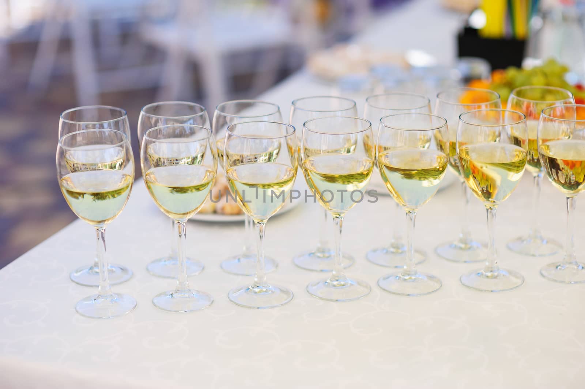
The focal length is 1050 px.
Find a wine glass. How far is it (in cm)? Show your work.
Pixel: (98, 201)
Edge pixels: (92, 130), (106, 316)
Span in pixels = sqrt((106 - 92)**2 + (316 - 130)**2) = 187 px
Physical span ~ 18.0 cm
Distance = focal length * physical span / span in pixels = 1050 * 18.0 / 187 = 101.1 cm
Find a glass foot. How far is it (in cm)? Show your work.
Pixel: (260, 296)
Edge pixels: (227, 297), (292, 296)
Span in pixels = sqrt((292 - 227)**2 + (297 - 296)**2) = 65 px
Physical span ~ 6.5 cm
Distance = focal length * physical span / span in pixels = 1050 * 6.5 / 65 = 105.0 cm
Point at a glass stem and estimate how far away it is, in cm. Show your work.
Pixel: (182, 258)
Edge pixels: (181, 220), (182, 292)
Span in pixels = sqrt((182 - 181)**2 + (292 - 220)**2) = 72 px
Physical span ~ 7.2 cm
Distance = focal length * physical span / span in pixels = 1050 * 7.2 / 72 = 105.0 cm
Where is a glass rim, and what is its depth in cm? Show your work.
Pixel: (171, 125)
Edge pixels: (144, 134), (210, 130)
Span in pixels = sqrt((210 - 144)**2 + (134 - 130)**2) = 66 px
Physical span ~ 6.5 cm
Distance = focal length * physical span / span in pixels = 1050 * 6.5 / 66 = 103.4 cm
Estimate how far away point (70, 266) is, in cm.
113.3
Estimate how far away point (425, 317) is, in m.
1.022
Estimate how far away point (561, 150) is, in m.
1.062
